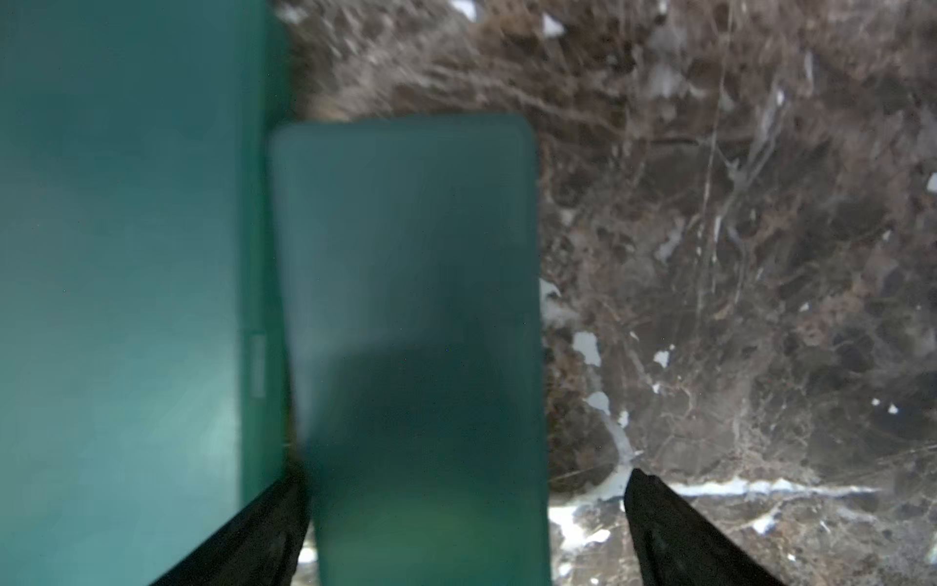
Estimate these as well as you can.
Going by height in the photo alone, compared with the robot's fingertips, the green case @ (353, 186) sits higher.
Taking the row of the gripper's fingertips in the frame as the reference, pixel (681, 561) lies below it.
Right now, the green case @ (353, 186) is 82 millimeters from the gripper tips.
